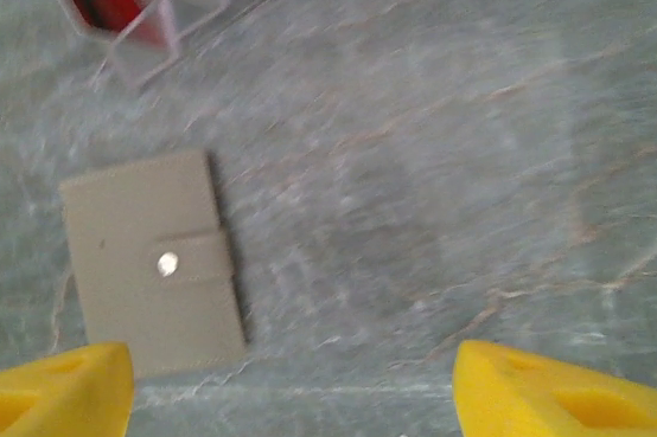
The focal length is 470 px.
The axial distance from the jaws to the card holder at (152, 268) is 0.119 metres.
For the fingers to line up with the card holder at (152, 268), the hand should shift 0.068 metres left.
